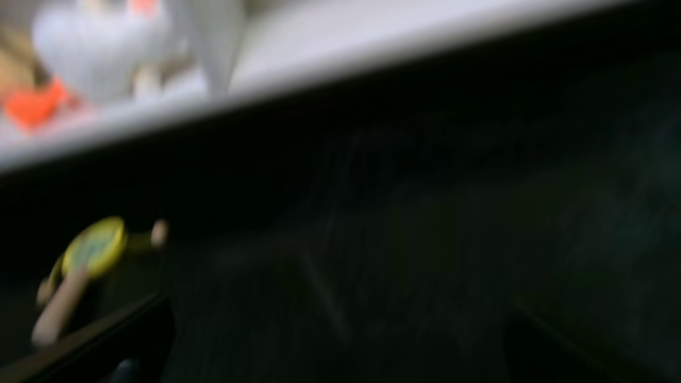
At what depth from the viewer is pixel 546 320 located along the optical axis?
83 millimetres

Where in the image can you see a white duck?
[97,44]

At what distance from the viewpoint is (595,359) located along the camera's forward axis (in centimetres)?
6.8

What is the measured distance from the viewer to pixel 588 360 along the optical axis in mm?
68

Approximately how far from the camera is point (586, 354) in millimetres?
70

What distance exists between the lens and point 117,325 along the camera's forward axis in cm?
7.4

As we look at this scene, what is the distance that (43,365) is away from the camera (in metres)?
0.059

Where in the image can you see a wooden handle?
(61, 307)

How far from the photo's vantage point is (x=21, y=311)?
12.91 inches
